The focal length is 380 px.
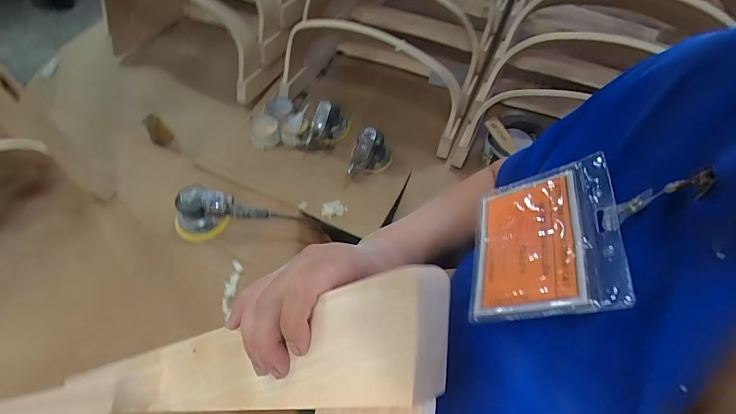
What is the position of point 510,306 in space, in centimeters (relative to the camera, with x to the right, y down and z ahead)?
(7.9, 5.5, 20.8)

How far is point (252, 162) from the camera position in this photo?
98.9cm

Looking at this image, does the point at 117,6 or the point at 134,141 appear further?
the point at 117,6

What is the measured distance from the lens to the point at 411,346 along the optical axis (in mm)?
173

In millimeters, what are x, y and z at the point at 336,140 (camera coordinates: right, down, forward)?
(-87, -185, 1042)

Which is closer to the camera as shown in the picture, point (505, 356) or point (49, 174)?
point (505, 356)

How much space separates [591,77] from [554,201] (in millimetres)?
1021

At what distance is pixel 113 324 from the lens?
28.64 inches

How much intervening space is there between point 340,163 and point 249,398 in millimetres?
818

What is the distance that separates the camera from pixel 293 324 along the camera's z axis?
21.1 cm

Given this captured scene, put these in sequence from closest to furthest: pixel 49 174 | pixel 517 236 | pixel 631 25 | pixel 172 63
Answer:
pixel 517 236, pixel 49 174, pixel 631 25, pixel 172 63

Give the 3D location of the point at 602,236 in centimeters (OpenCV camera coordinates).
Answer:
(12.2, 1.5, 19.6)

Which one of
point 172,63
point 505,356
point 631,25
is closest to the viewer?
point 505,356

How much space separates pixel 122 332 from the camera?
715 mm

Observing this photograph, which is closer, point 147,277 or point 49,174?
point 147,277

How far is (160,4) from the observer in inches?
48.51

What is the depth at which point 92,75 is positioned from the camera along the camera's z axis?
1.193 metres

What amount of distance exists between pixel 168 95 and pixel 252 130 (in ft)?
0.880

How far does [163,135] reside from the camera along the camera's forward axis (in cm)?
102.9

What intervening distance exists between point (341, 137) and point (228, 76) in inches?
24.76

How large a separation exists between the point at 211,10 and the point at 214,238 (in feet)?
2.001

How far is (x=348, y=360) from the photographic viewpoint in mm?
198

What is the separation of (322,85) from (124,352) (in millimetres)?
858
